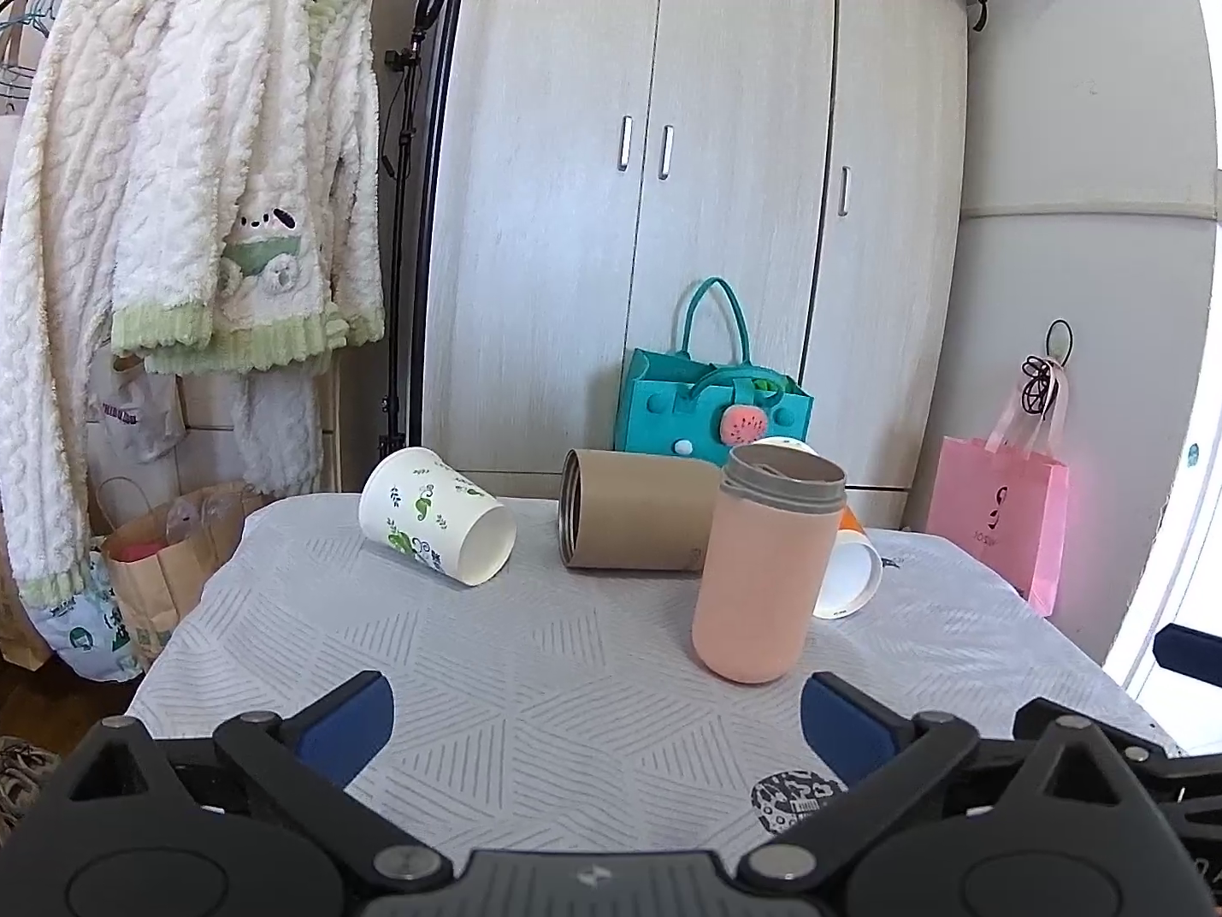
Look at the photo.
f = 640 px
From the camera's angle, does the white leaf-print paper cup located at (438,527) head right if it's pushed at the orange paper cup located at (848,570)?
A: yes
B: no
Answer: A: yes
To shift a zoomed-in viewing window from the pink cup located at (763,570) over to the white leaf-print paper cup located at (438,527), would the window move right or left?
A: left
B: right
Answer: A: left
